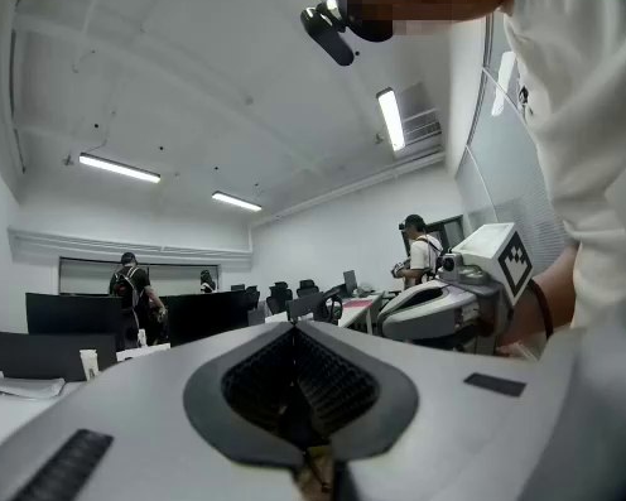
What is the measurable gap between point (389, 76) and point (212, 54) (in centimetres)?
241.1

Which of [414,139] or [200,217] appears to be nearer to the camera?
[414,139]

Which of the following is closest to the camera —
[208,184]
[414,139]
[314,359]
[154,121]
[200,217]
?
[314,359]

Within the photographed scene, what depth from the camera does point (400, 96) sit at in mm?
2419

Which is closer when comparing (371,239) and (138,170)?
(138,170)

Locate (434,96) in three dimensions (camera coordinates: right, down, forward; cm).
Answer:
(184.9, -213.3, 201.1)

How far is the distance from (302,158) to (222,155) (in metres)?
1.524

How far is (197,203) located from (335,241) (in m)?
3.593

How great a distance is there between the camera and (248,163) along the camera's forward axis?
132.32 inches

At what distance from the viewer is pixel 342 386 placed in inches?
2.84

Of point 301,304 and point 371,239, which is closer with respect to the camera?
point 301,304

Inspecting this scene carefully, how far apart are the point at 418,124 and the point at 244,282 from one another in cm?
565.8

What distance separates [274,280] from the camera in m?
4.982

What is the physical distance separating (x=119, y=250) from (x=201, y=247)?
1762mm

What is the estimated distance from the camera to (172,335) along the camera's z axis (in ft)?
3.005

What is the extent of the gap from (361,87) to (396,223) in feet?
8.277

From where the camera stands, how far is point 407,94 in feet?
7.740

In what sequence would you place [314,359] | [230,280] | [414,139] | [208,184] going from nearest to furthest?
1. [314,359]
2. [414,139]
3. [208,184]
4. [230,280]

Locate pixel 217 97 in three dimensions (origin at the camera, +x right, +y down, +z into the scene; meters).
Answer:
(-1.180, -1.922, 1.759)

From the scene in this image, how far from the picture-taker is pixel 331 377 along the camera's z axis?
7.9 cm

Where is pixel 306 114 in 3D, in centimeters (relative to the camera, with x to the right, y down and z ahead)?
(-6.5, -209.8, 249.4)

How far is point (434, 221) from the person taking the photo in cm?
333.2

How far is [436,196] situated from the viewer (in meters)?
3.298
